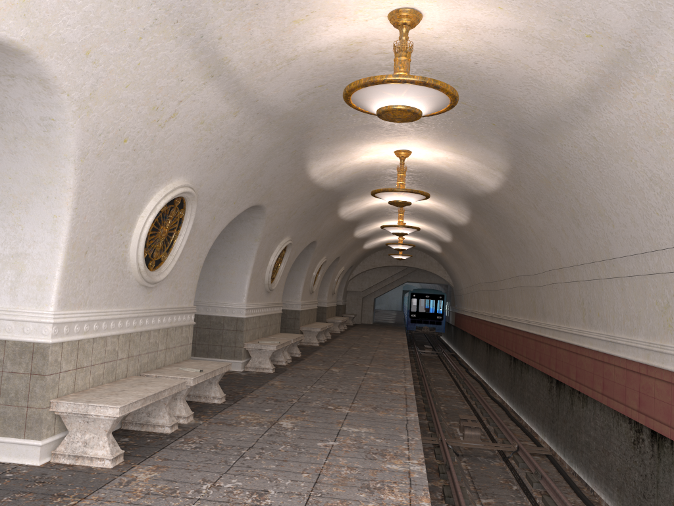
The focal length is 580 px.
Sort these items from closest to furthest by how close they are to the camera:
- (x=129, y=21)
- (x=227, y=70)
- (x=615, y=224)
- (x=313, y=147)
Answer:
(x=129, y=21)
(x=227, y=70)
(x=615, y=224)
(x=313, y=147)

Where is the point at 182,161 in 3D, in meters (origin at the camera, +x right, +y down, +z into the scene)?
(-1.61, -0.95, 6.08)

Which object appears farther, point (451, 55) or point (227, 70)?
point (451, 55)

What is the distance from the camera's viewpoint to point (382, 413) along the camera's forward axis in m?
7.66

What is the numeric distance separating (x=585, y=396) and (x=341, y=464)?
5.19m

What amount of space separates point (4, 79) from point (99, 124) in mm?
749

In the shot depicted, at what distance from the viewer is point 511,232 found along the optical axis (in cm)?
1174

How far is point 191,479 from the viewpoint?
459cm

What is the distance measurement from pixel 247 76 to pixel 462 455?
24.9 ft

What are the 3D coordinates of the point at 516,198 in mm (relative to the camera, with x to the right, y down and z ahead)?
(2997, -907, 9752)

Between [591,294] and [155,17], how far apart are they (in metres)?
6.86

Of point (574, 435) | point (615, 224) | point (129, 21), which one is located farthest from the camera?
point (574, 435)

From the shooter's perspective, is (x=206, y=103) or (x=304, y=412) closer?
(x=206, y=103)

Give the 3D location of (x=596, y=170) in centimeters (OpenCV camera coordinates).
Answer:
(286, -90, 643)

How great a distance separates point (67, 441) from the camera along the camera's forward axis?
15.8 ft

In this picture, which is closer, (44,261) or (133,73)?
(133,73)

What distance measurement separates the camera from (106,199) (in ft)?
16.9

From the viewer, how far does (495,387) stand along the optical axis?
16780 mm

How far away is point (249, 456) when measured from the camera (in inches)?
210

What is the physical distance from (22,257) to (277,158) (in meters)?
4.03

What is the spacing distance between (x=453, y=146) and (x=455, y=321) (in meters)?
20.7

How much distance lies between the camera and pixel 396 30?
214 inches

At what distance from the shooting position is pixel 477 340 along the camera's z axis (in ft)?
69.7
